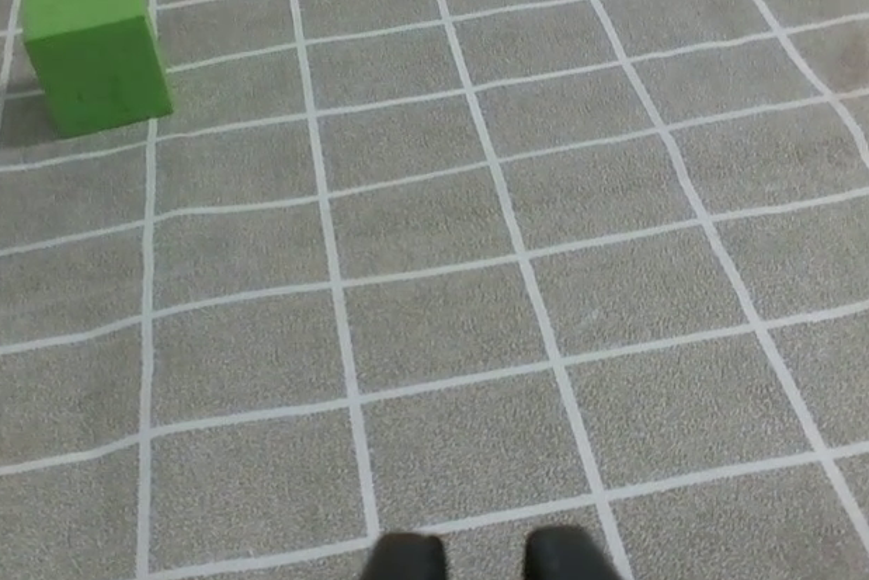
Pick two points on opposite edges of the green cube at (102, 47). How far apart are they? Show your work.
Physical span ≈ 3.6 cm
Edge pixels: (34, 65), (154, 35)
Span in the image = √((154 − 34)² + (65 − 35)²) = 124 px
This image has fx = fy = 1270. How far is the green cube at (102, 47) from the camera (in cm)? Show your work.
Depth = focal length × physical span ÷ span in the image = 1270 × 3.6 ÷ 124 = 36.9 cm
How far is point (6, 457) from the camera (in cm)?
29.8
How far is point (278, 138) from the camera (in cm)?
38.3
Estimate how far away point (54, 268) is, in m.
0.348
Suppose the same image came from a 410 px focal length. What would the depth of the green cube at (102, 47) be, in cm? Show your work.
Depth = focal length × physical span ÷ span in the image = 410 × 3.6 ÷ 124 = 11.9 cm
